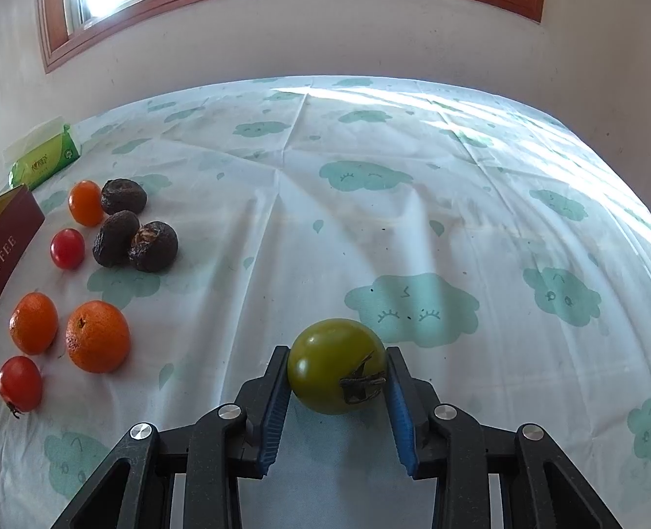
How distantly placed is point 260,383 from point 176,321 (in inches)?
2.97

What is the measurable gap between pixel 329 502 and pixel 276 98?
0.452m

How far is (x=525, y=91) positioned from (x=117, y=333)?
94.5 centimetres

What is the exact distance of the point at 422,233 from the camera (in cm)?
17.9

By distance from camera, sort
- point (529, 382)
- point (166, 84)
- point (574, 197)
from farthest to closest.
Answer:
point (166, 84)
point (574, 197)
point (529, 382)

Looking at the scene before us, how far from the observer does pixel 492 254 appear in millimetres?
168

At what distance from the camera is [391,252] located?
0.169m

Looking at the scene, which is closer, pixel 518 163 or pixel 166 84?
pixel 518 163

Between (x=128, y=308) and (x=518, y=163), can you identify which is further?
(x=518, y=163)

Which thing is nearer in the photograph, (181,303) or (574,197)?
(181,303)

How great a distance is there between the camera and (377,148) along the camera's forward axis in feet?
0.852

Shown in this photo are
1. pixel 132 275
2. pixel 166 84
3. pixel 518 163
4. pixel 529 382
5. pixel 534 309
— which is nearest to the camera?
pixel 529 382

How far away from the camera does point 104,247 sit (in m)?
0.154

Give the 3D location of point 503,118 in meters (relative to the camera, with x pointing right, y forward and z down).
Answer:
(0.267, 0.362, -0.226)

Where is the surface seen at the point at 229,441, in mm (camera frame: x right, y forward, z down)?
(-26, 68, 47)

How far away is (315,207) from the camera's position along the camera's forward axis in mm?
198

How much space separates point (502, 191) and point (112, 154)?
45.0 cm

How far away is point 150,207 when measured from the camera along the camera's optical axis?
0.699ft

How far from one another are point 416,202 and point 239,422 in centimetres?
17.6

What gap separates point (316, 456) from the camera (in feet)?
0.324

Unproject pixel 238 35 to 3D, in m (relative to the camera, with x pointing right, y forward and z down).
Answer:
(-0.223, 0.574, -0.577)

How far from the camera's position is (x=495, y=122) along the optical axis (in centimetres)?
34.3

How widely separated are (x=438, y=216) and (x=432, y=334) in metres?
0.091
